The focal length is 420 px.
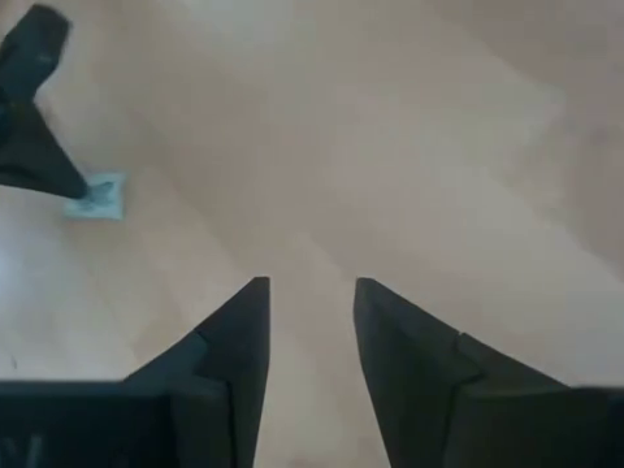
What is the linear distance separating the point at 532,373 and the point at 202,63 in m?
0.294

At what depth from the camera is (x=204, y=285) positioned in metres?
0.262

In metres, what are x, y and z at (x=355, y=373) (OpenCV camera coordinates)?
(0.023, 0.074, 0.226)

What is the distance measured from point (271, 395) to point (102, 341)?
130 millimetres

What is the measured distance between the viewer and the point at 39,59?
0.218 meters

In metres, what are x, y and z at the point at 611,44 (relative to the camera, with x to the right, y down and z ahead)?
(0.147, -0.093, 0.219)

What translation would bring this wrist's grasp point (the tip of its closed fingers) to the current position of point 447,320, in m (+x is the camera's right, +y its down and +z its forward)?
(0.067, 0.025, 0.108)

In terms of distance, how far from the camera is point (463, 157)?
0.755ft

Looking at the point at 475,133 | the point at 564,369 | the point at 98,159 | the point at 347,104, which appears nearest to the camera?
the point at 564,369

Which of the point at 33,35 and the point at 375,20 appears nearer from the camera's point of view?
the point at 33,35

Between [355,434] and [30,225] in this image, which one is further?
[30,225]

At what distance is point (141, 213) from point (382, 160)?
0.556ft

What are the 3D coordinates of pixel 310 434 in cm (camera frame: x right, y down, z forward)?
(-0.2, 10.9, 22.6)

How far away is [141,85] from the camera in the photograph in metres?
0.310

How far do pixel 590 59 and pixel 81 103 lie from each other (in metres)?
0.346

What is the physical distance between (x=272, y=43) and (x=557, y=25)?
6.44 inches

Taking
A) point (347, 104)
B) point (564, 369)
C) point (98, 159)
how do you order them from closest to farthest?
point (564, 369) < point (347, 104) < point (98, 159)

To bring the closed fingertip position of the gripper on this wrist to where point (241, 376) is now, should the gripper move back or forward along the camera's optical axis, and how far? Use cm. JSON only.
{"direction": "back", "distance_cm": 4.2}

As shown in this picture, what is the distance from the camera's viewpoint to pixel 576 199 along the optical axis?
0.211 meters

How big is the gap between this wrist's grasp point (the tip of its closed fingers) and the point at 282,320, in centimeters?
13.8

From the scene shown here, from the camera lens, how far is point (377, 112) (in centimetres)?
24.9

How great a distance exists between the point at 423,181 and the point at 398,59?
0.252 ft

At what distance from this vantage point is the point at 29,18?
21.4 centimetres

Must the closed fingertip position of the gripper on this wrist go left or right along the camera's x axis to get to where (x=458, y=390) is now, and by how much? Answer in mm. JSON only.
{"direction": "right", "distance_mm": 20}

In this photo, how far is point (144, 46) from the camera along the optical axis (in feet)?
1.039

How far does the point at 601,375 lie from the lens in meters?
0.195
